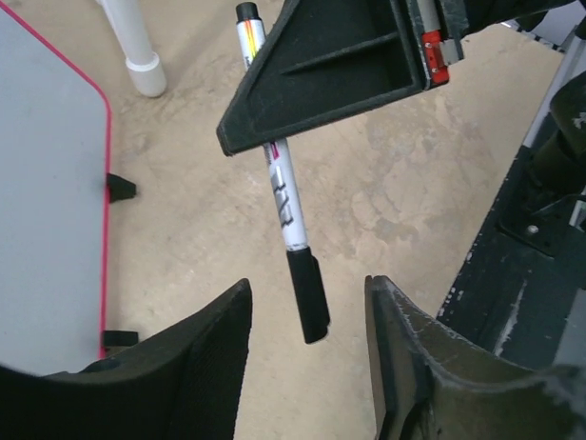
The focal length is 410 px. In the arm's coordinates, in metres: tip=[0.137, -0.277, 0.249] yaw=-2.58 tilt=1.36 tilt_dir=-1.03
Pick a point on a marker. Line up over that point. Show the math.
Marker: at (304, 268)
Spot straight below the gripper: (311, 304)
Offset right in the picture ≈ -0.004 m
Offset up in the picture ≈ 0.013 m
Picture right, in the arm's axes = (cos(yaw), sin(yaw)) = (cos(-2.58), sin(-2.58)) = (-0.846, -0.533)
Picture up, in the arm's axes = (-sin(yaw), cos(yaw)) = (0.533, -0.846)
Move = offset right · picture right + offset up · picture up = -0.004 · (-0.846, -0.533) + 0.013 · (0.533, -0.846) = (0.010, -0.009) m
New position = tip + move = (0.137, -0.277) + (0.010, -0.009) = (0.147, -0.286) m
Distance to move = √(0.010² + (-0.009)²) = 0.013 m
Lined up to begin with (within 0.02 m)? 0.013 < 0.02, so yes
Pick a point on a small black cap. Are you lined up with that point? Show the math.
Small black cap: at (245, 9)
Spot straight below the gripper: (311, 304)
Offset right in the picture ≈ -0.032 m
Offset up in the picture ≈ 0.097 m
Picture right, in the arm's axes = (cos(yaw), sin(yaw)) = (cos(-2.58), sin(-2.58)) = (-0.846, -0.533)
Picture up, in the arm's axes = (-sin(yaw), cos(yaw)) = (0.533, -0.846)
Move = offset right · picture right + offset up · picture up = -0.032 · (-0.846, -0.533) + 0.097 · (0.533, -0.846) = (0.079, -0.065) m
New position = tip + move = (0.137, -0.277) + (0.079, -0.065) = (0.216, -0.342) m
Distance to move = √(0.079² + (-0.065)²) = 0.102 m
Lined up (within 0.02 m)? 0.102 ≥ 0.02, so no
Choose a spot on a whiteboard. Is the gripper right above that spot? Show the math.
Whiteboard: at (18, 111)
Spot straight below the gripper: (311, 304)
Offset right in the picture ≈ -0.228 m
Offset up in the picture ≈ 0.172 m
Picture right, in the arm's axes = (cos(yaw), sin(yaw)) = (cos(-2.58), sin(-2.58)) = (-0.846, -0.533)
Picture up, in the arm's axes = (-sin(yaw), cos(yaw)) = (0.533, -0.846)
Move = offset right · picture right + offset up · picture up = -0.228 · (-0.846, -0.533) + 0.172 · (0.533, -0.846) = (0.285, -0.024) m
New position = tip + move = (0.137, -0.277) + (0.285, -0.024) = (0.422, -0.301) m
Distance to move = √(0.285² + (-0.024)²) = 0.286 m
Lined up (within 0.02 m)? 0.286 ≥ 0.02, so no
